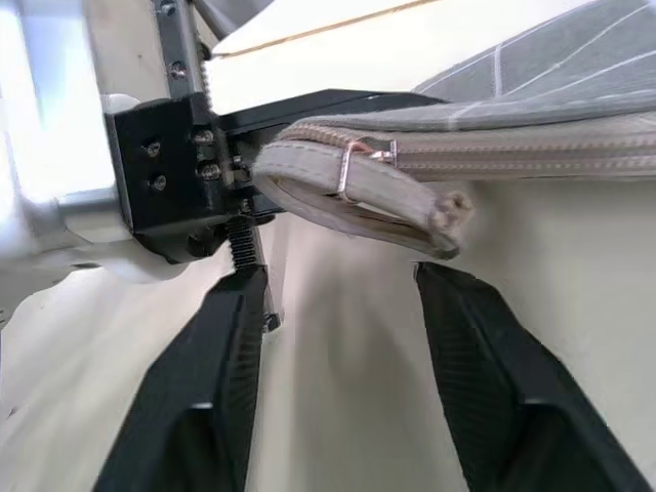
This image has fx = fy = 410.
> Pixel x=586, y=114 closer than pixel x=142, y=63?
Yes
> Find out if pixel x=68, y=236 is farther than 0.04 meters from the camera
Yes
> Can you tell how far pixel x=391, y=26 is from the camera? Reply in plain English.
0.309 meters or so.
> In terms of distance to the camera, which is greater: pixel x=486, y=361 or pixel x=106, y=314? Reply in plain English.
Probably pixel x=106, y=314.
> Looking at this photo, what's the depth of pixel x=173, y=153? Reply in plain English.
I'd say 0.093 meters.
